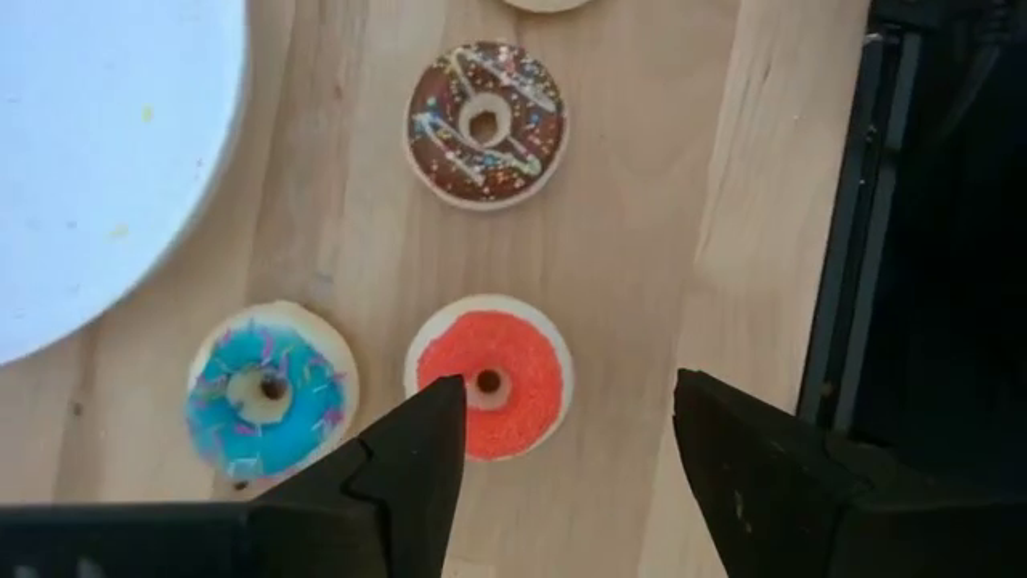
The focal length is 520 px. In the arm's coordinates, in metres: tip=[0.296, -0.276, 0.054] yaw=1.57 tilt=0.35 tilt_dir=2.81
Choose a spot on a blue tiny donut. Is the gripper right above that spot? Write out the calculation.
Blue tiny donut: at (268, 390)
Spot straight below the gripper: (535, 357)
Gap right in the image ≈ -0.080 m
Gap up in the image ≈ -0.010 m
Image right, in the arm's axes = (cos(yaw), sin(yaw)) = (cos(1.57), sin(1.57)) = (0.001, 1.000)
Image up, in the arm's axes = (-sin(yaw), cos(yaw)) = (-1.000, 0.001)
Move = gap right · image right + gap up · image up = -0.080 · (0.001, 1.000) + (-0.010) · (-1.000, 0.001) = (0.010, -0.080) m
New position = tip + move = (0.296, -0.276) + (0.010, -0.080) = (0.306, -0.356) m
Length of the move = √(0.010² + (-0.080)²) = 0.081 m
Lined up (within 0.02 m)? 0.081 ≥ 0.02, so no
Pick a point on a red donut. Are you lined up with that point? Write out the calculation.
Red donut: at (493, 382)
Spot straight below the gripper: (535, 357)
Gap right in the image ≈ -0.012 m
Gap up in the image ≈ -0.007 m
Image right, in the arm's axes = (cos(yaw), sin(yaw)) = (cos(1.57), sin(1.57)) = (0.001, 1.000)
Image up, in the arm's axes = (-sin(yaw), cos(yaw)) = (-1.000, 0.001)
Move = gap right · image right + gap up · image up = -0.012 · (0.001, 1.000) + (-0.007) · (-1.000, 0.001) = (0.007, -0.012) m
New position = tip + move = (0.296, -0.276) + (0.007, -0.012) = (0.303, -0.288) m
Length of the move = √(0.007² + (-0.012)²) = 0.014 m
Lined up (within 0.02 m)? 0.014 < 0.02, so yes
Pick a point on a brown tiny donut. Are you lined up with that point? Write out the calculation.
Brown tiny donut: at (483, 126)
Spot straight below the gripper: (535, 357)
Gap right in the image ≈ -0.015 m
Gap up in the image ≈ 0.069 m
Image right, in the arm's axes = (cos(yaw), sin(yaw)) = (cos(1.57), sin(1.57)) = (0.001, 1.000)
Image up, in the arm's axes = (-sin(yaw), cos(yaw)) = (-1.000, 0.001)
Move = gap right · image right + gap up · image up = -0.015 · (0.001, 1.000) + 0.069 · (-1.000, 0.001) = (-0.069, -0.015) m
New position = tip + move = (0.296, -0.276) + (-0.069, -0.015) = (0.227, -0.291) m
Length of the move = √((-0.069)² + (-0.015)²) = 0.071 m
Lined up (within 0.02 m)? 0.071 ≥ 0.02, so no
